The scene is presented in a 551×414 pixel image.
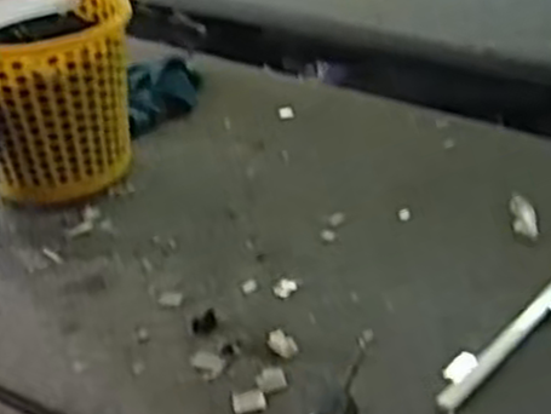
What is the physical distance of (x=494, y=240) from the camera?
980 mm

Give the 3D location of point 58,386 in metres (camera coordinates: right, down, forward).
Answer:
(-0.184, 0.156, 0.847)

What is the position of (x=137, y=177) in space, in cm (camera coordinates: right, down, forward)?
(-16.0, -3.5, 114.7)

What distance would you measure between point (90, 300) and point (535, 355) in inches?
16.99

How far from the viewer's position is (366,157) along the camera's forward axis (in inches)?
45.10

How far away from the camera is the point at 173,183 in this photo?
113.0cm

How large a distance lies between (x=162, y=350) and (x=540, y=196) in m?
0.445

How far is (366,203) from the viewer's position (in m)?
1.046

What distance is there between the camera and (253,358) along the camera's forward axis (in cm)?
84.6

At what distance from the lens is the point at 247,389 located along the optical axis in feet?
2.678

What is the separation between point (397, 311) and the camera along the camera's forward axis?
0.892 m

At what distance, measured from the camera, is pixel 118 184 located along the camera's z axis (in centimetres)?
113.2

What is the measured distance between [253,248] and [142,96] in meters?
0.350

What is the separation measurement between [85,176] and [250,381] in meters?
0.378

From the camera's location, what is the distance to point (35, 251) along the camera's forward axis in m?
1.033

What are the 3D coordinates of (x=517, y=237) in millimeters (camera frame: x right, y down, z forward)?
(260, 34, 985)
